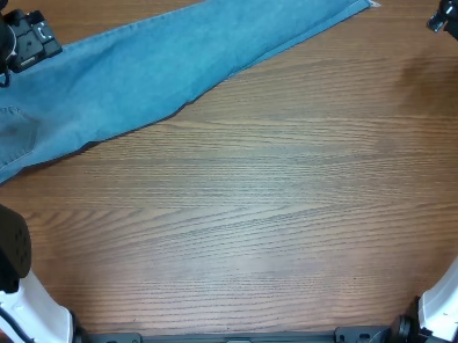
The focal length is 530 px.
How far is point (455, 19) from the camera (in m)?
0.80
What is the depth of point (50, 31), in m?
0.71
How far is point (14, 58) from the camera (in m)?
0.67
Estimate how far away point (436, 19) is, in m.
0.82
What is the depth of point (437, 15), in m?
0.82
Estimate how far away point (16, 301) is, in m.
0.54
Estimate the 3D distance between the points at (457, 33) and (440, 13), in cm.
4.3
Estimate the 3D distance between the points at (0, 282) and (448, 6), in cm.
73.0
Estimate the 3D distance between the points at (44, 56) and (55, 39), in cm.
2.7
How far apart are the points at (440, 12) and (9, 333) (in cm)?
74.4
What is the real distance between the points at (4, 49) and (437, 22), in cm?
63.3
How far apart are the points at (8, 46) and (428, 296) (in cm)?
61.6
